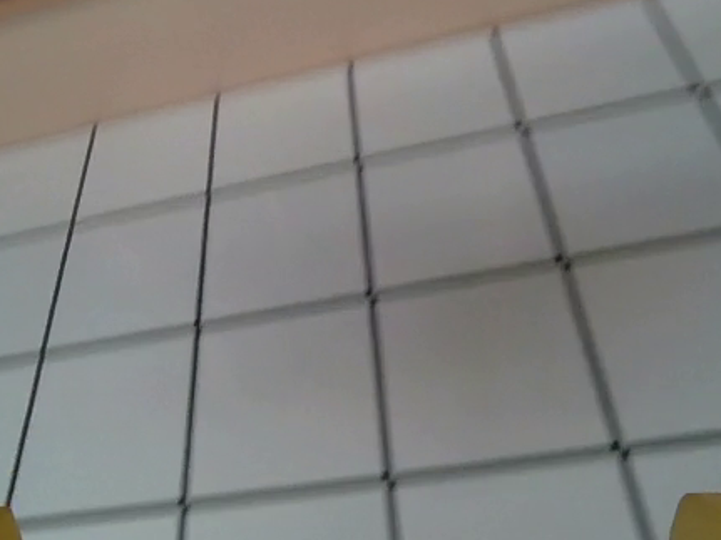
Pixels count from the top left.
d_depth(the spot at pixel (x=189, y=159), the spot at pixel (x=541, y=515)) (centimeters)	17.7
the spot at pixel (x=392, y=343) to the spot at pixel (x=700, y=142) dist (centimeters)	20.0
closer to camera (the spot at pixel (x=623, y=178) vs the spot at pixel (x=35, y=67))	spot at pixel (x=623, y=178)
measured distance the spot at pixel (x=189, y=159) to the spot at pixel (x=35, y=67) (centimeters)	12.9
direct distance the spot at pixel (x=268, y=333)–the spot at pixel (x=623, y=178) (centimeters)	20.8
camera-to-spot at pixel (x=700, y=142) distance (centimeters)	36.6
